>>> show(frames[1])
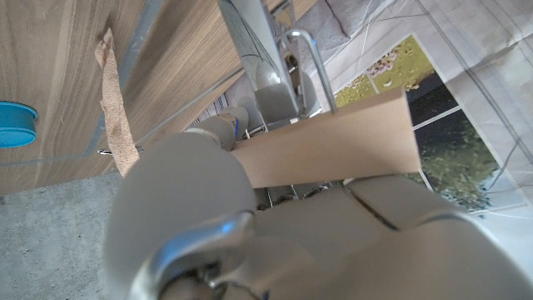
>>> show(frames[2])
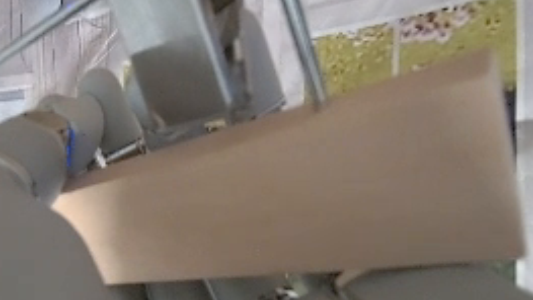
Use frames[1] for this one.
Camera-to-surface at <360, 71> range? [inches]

13.8 inches

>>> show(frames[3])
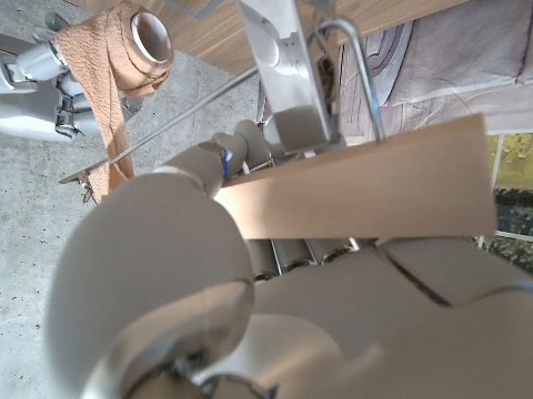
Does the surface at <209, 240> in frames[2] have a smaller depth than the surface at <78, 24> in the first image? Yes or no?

yes

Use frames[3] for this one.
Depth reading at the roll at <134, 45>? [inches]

7.5 inches

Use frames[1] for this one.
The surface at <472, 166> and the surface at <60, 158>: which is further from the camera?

the surface at <60, 158>

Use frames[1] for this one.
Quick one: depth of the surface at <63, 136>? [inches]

16.7 inches

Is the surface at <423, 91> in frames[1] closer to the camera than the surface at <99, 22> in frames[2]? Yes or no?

yes

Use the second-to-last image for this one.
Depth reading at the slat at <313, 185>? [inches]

3.5 inches

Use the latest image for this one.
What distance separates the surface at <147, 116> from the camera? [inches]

28.5 inches

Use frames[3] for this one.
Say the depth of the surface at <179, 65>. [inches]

29.5 inches

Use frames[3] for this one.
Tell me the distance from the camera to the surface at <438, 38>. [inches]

16.5 inches

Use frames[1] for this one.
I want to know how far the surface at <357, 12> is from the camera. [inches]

13.4 inches

